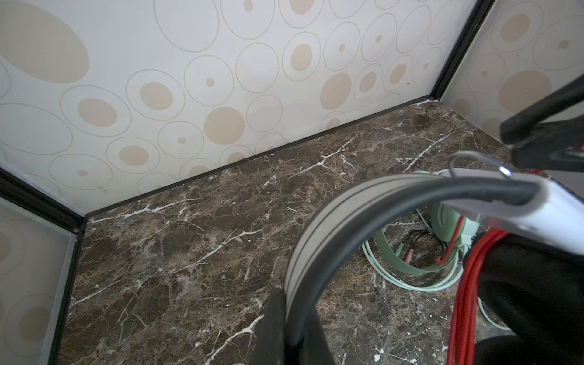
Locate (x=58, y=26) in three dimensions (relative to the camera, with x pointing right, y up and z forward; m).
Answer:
(-0.350, 0.221, 0.309)

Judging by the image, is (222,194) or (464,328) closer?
(464,328)

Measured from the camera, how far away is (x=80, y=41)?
32.9cm

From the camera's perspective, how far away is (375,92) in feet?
2.18

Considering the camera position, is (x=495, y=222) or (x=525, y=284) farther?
(x=525, y=284)

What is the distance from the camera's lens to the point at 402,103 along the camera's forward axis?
720 mm

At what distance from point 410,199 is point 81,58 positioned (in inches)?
20.35

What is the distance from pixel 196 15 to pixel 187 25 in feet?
0.08

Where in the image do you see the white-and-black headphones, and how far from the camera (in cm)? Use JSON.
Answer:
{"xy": [318, 233], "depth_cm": 7.9}

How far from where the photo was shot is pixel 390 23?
20.46 inches

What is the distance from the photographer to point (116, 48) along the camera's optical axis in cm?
35.2

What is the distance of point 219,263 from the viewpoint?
0.43 metres

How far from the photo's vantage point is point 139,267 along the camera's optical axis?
1.417ft

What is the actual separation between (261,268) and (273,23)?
1.544 ft

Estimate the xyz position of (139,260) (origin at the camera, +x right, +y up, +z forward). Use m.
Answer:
(-0.324, -0.157, 0.441)

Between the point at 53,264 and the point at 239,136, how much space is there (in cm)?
49.5

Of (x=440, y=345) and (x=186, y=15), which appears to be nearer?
(x=440, y=345)

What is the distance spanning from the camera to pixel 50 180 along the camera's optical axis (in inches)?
17.77
